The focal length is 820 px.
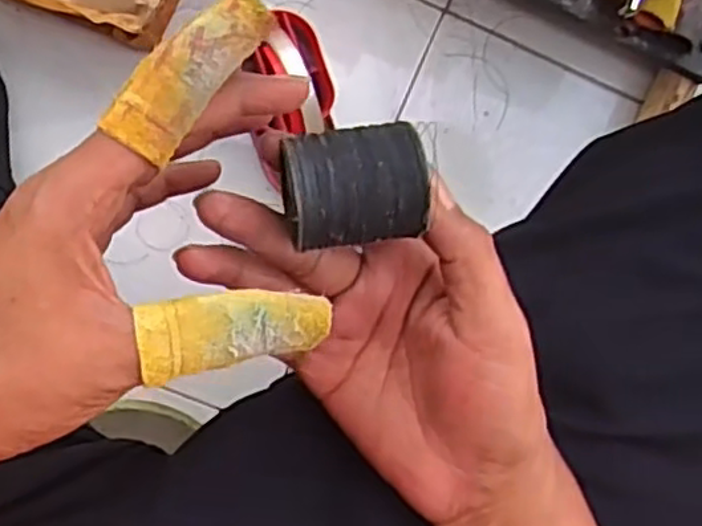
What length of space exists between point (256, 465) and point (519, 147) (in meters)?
0.45

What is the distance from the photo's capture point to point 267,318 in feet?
0.95

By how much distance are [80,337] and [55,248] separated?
0.03m

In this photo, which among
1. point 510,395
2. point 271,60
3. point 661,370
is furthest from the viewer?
point 271,60

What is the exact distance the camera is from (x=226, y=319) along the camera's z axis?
0.932ft

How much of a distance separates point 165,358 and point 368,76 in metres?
0.49

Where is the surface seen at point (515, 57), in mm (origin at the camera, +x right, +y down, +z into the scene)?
(143, -181, 734)

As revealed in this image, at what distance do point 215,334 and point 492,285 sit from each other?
0.11 metres

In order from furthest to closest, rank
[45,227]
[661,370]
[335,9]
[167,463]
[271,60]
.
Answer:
[335,9] → [271,60] → [167,463] → [661,370] → [45,227]

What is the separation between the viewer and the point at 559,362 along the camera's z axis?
399 mm

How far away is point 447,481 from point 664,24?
46.7cm

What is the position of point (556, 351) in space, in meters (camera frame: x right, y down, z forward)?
(0.096, 0.041, 0.401)

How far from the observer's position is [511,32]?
72.9cm

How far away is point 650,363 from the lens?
1.235 ft

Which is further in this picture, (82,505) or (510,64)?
(510,64)

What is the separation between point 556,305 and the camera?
1.325 ft

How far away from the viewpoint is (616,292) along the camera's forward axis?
38.4 cm

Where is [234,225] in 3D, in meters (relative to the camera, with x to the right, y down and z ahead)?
(-0.044, -0.014, 0.309)

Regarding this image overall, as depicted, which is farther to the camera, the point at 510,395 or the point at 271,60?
the point at 271,60

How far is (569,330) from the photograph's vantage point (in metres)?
0.40

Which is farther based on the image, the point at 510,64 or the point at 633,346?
the point at 510,64

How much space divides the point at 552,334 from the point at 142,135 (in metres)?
0.23

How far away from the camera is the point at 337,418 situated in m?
0.38
